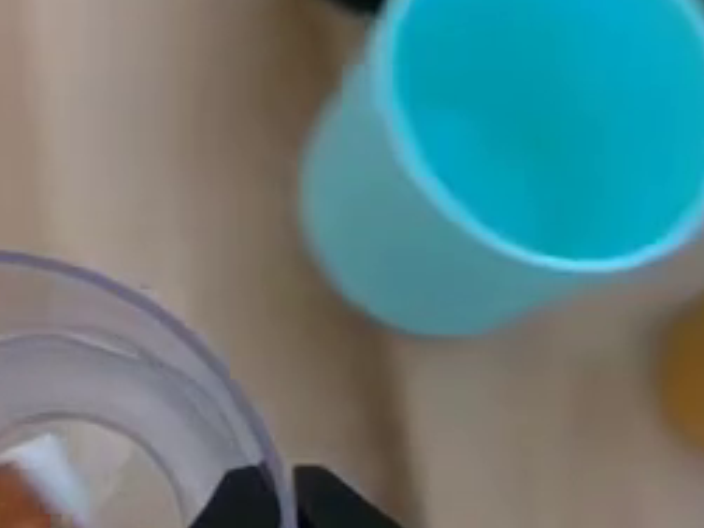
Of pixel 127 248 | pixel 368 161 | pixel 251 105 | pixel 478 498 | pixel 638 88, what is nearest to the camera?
pixel 368 161

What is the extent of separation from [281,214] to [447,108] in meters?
0.076

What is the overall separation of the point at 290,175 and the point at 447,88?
0.259ft

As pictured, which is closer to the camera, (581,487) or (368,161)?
(368,161)

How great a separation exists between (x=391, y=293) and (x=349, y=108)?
53 mm

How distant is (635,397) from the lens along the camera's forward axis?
309 mm

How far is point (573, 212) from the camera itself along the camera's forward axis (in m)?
0.260

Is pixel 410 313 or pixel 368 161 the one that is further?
pixel 410 313

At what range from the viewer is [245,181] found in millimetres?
335

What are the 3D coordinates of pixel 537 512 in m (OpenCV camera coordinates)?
(0.056, 0.077, 0.287)

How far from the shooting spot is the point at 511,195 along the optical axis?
11.38 inches

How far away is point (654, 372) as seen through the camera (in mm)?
313

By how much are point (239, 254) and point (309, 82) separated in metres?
0.074

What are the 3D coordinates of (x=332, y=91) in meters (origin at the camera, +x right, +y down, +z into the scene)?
(-0.009, -0.065, 0.357)

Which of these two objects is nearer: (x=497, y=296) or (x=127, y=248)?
(x=497, y=296)

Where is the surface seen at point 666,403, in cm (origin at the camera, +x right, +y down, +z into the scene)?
(9.8, 4.5, 30.6)

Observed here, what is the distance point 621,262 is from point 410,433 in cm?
10.3

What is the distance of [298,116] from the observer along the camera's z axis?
350mm

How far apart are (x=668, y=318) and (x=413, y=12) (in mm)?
152

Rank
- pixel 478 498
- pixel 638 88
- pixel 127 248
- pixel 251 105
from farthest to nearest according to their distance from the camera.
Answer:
pixel 251 105
pixel 127 248
pixel 478 498
pixel 638 88

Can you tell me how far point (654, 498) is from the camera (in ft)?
0.988

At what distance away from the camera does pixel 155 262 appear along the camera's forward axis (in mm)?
316

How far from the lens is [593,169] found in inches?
10.10
